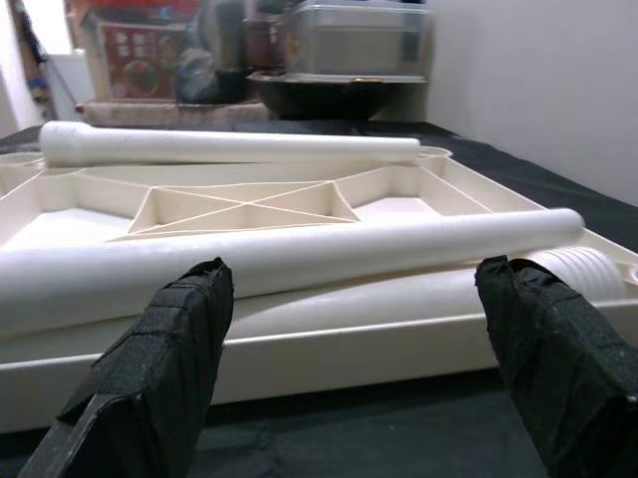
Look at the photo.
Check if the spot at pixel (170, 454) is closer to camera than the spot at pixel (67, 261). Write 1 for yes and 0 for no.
1
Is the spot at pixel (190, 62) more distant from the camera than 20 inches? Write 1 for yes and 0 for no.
1
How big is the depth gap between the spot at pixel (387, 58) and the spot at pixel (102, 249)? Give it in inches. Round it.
28 inches
